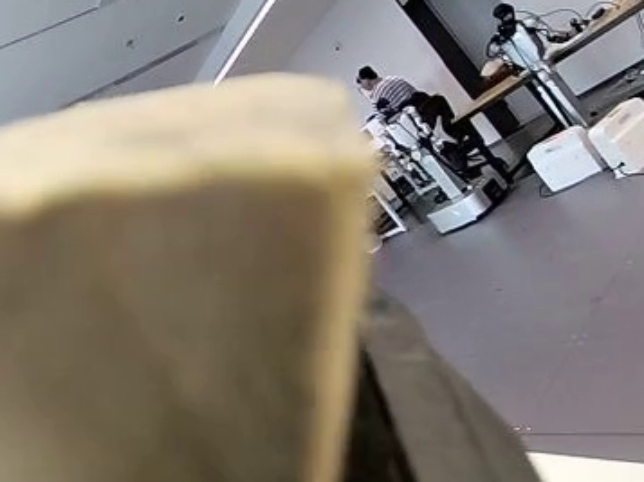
> Please report the distance between the lens and point 228,441. I need it in metres. Leave out the unit.
0.061
> What distance separates point 242,372 from the camera? I need it in metres. Leave out the unit.
0.060
> I need to know if point 127,430 is closer than 0.03 meters to the camera.
no
> Find the depth of point 17,381. I need it in metres. Leave out the unit.
0.054
> Tell me the distance between the camera and point 74,286. I need it in metres. Leave out the unit.
0.053
> In this image, is point 125,150 over 0.051 meters away from the camera?
yes
> What depth does the camera see point 172,129 at? I need it in metres. Leave out the unit.
0.078
> What is the distance between point 74,286 and point 17,381, measured point to point? I need it in metres. Leave out the unit.
0.012
